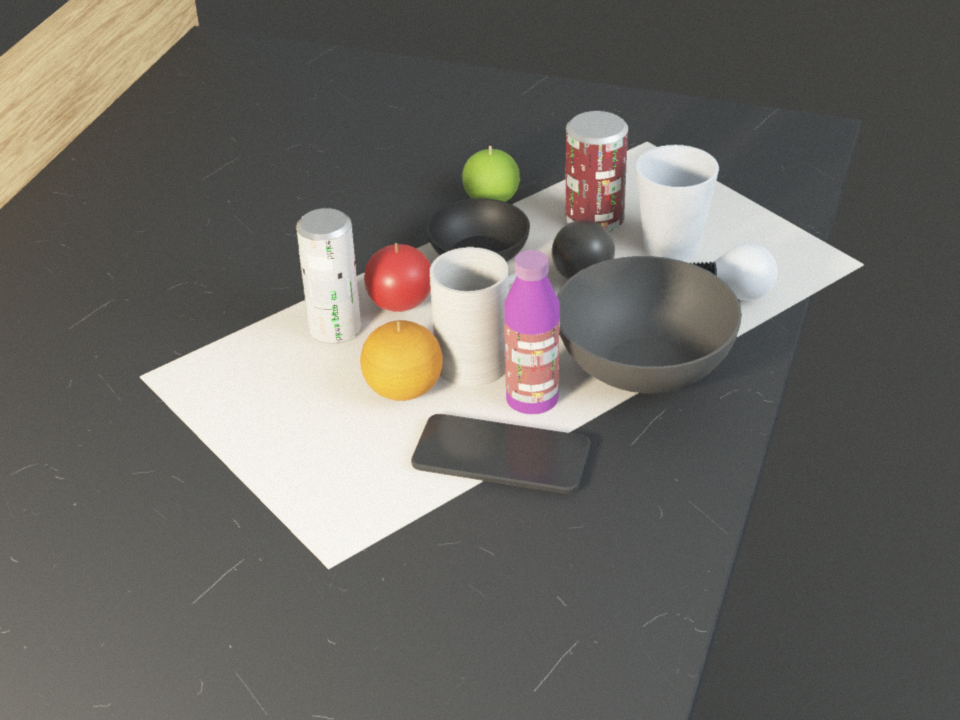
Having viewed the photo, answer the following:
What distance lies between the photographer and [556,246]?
5.121 ft

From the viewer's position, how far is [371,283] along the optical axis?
1527 mm

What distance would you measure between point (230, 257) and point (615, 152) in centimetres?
43.4

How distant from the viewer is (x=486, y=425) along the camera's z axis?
140.5cm

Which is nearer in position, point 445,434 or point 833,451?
point 445,434

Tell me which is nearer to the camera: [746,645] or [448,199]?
[448,199]

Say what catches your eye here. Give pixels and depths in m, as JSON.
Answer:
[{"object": "mug", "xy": [470, 314], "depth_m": 1.407}]

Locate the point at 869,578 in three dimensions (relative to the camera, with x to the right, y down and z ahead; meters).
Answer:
(0.572, 0.321, 2.207)

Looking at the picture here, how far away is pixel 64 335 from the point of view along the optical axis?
154.4 cm

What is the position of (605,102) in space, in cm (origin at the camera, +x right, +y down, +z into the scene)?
(15.8, -32.4, 188.8)

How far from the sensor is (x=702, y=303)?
1496 millimetres

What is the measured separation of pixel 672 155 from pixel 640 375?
0.34 m

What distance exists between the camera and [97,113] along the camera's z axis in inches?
74.46

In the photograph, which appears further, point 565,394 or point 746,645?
point 746,645

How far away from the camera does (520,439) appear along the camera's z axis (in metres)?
1.39

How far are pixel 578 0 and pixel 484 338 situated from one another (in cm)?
245.4

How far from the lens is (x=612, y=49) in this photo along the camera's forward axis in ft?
11.51

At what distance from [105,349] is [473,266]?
0.39 metres
